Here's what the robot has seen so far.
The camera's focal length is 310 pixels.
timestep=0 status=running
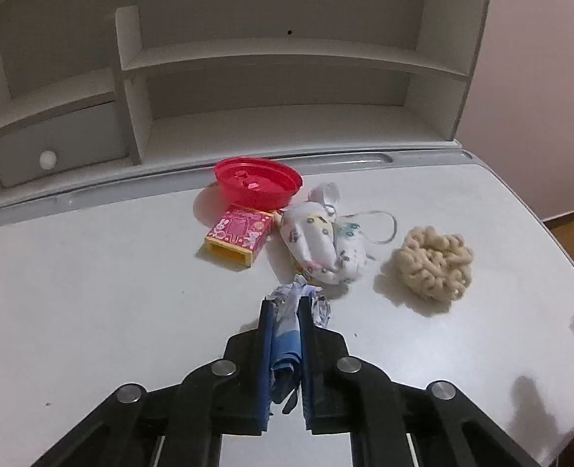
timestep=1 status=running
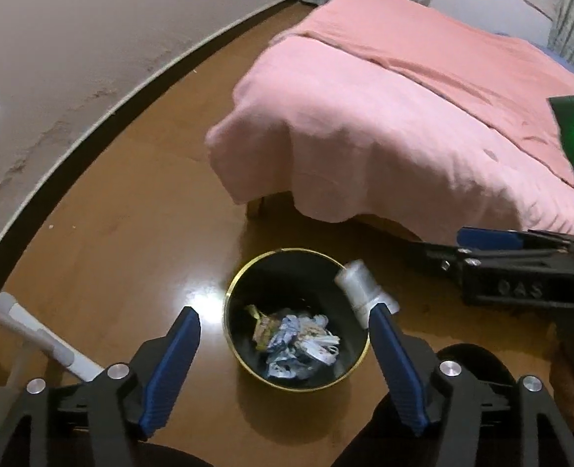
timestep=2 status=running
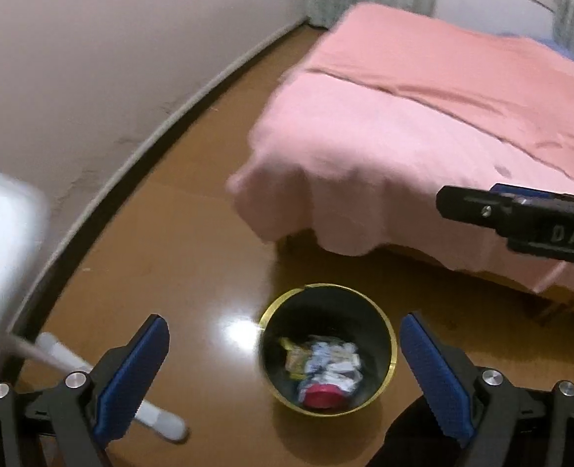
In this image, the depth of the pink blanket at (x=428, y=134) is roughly 57.9 centimeters.
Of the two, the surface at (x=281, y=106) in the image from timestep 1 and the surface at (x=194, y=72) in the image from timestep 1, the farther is the surface at (x=194, y=72) in the image from timestep 1.
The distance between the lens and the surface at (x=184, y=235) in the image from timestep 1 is 78.6 centimeters.
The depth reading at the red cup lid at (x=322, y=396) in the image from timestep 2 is 55.5 centimeters.
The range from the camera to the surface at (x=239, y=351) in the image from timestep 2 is 71.5 centimeters.
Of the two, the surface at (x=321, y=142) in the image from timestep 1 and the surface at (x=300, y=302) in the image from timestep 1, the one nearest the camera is the surface at (x=321, y=142) in the image from timestep 1.
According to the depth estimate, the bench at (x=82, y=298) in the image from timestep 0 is 20.8 centimeters from the camera.
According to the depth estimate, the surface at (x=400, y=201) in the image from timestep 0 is 32.1 centimeters from the camera.
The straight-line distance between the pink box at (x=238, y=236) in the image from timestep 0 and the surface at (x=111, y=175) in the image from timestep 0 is 20.5 centimeters.
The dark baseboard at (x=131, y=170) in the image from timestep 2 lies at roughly 98.0 centimeters from the camera.
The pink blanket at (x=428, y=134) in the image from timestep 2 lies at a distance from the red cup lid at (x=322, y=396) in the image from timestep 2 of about 58.7 centimeters.
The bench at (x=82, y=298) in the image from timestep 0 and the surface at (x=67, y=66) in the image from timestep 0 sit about 37.0 centimeters from each other.
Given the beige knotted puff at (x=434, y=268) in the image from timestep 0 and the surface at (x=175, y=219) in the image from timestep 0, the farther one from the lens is the surface at (x=175, y=219) in the image from timestep 0.
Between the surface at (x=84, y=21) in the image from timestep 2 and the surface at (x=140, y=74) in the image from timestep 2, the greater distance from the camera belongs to the surface at (x=140, y=74) in the image from timestep 2.
